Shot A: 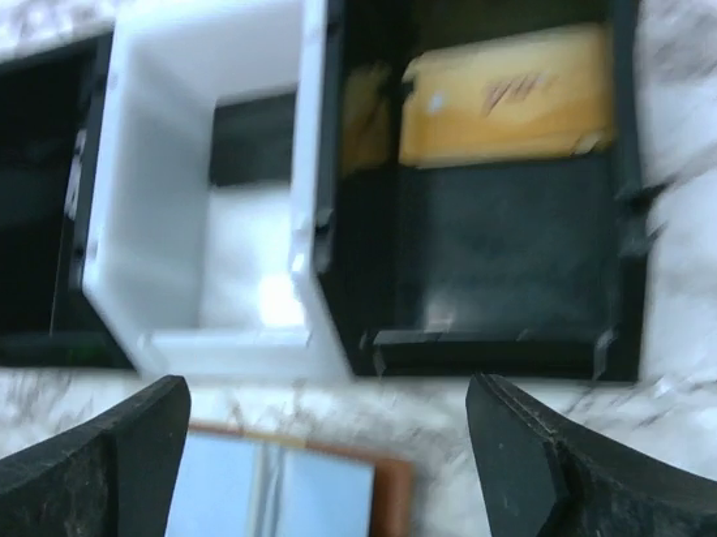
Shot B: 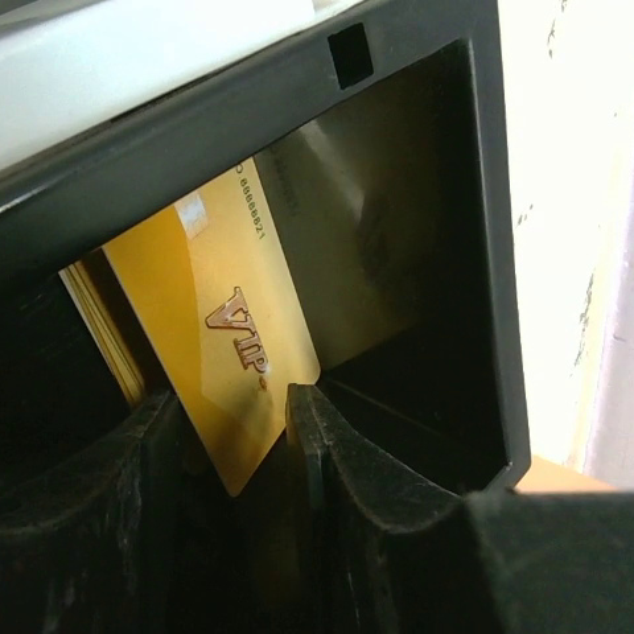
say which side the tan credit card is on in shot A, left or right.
Right
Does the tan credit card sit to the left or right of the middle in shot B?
Left
